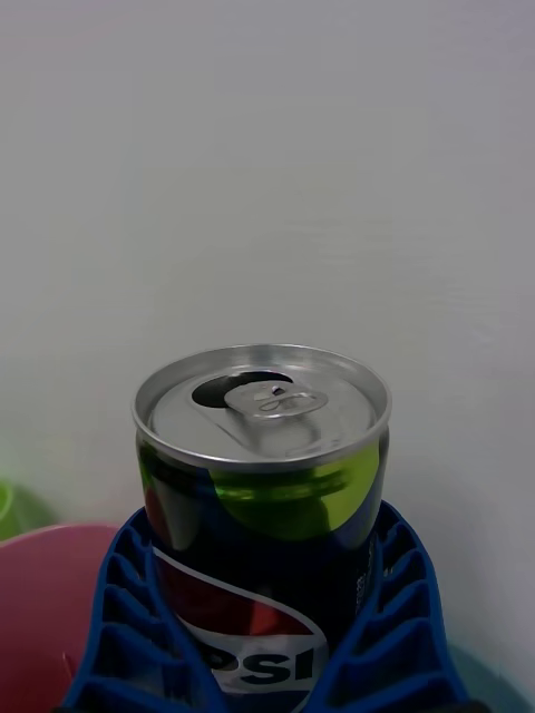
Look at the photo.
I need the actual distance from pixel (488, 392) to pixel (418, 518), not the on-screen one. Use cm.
roughly 6.9 centimetres
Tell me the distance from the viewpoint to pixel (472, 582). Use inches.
roughly 7.7 inches
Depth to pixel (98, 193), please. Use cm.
roughly 23.3 centimetres
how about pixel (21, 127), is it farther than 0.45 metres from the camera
no
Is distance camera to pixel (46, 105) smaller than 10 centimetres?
no
